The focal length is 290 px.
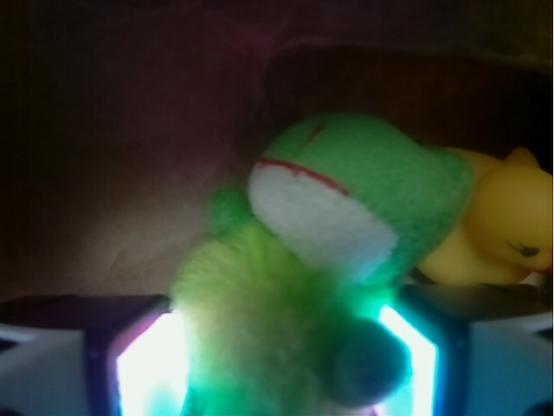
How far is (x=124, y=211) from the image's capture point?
3.95 inches

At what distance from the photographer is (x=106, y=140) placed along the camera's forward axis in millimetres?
96

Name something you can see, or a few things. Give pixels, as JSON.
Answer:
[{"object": "yellow rubber duck", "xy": [499, 224]}, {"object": "green animal", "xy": [346, 208]}]

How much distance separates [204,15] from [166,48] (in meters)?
0.016

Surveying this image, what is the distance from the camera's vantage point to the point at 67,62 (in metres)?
0.090

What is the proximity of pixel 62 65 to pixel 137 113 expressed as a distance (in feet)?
0.102

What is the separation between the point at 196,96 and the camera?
9.3 centimetres

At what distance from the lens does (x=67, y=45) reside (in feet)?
0.292

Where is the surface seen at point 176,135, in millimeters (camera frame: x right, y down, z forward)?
(-29, -26, 96)

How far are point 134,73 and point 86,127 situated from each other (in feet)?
0.083

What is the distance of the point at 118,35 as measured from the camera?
3.47 inches

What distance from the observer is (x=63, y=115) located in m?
0.094

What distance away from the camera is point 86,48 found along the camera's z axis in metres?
0.089

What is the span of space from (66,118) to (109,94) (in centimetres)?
1.8

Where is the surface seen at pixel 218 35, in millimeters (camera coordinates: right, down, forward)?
(-14, -56, 88)
